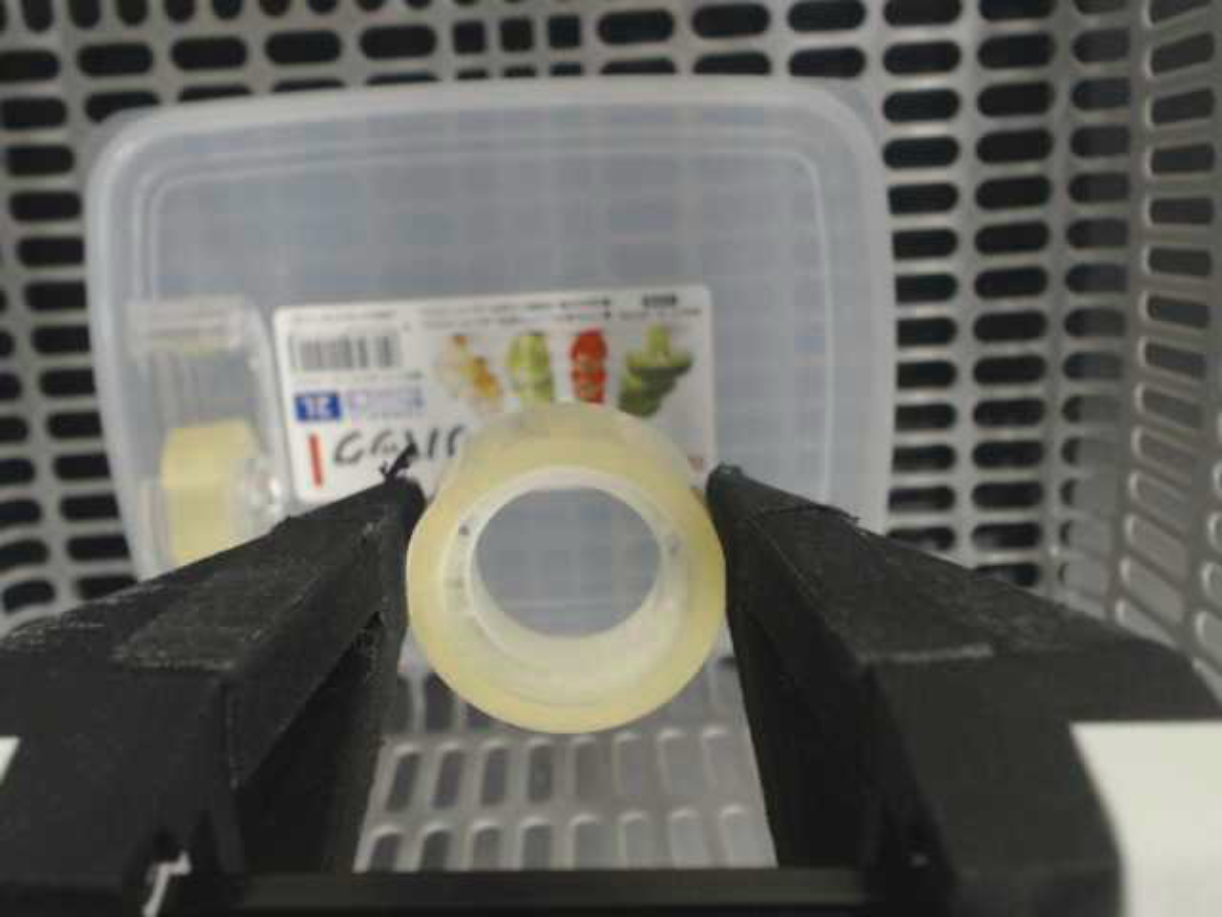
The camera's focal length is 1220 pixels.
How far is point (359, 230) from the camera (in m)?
0.310
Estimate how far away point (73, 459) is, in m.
0.405
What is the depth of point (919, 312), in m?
0.391
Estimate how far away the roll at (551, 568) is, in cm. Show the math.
Actual size ≈ 3.8 cm
Edges: (407, 568), (722, 568)
Apparent size = 722 - 407 = 315 px
Depth = focal length * actual size / apparent size = 1220 * 3.8 / 315 = 14.7 cm
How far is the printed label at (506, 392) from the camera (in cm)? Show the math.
Actual size ≈ 11.3 cm
Edges: (284, 405), (713, 380)
Apparent size = sqrt((713 - 284)^2 + (405 - 380)^2) = 430 px
Depth = focal length * actual size / apparent size = 1220 * 11.3 / 430 = 32.1 cm
